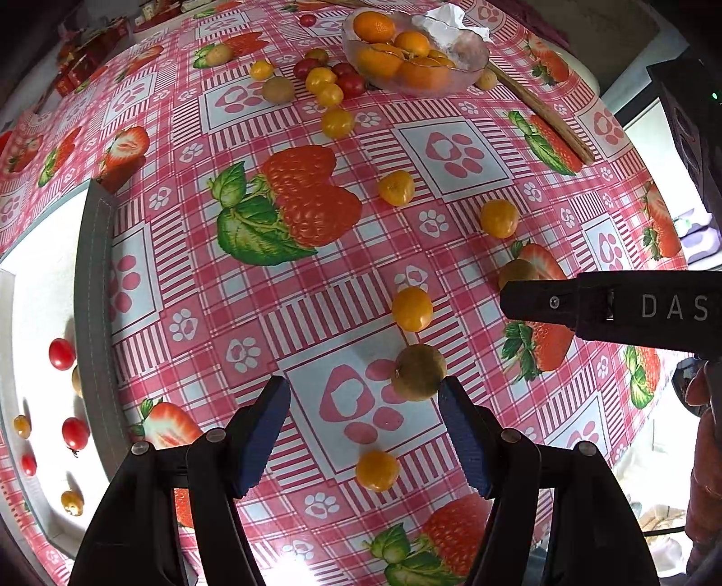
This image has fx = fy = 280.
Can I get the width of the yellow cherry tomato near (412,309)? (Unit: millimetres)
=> ~21 mm.
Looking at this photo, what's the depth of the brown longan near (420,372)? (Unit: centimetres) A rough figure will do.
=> ~12 cm.
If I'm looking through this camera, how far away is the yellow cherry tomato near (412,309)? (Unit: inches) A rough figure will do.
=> ~5 in.
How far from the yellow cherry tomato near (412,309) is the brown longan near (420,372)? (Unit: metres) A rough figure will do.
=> ~0.03 m.
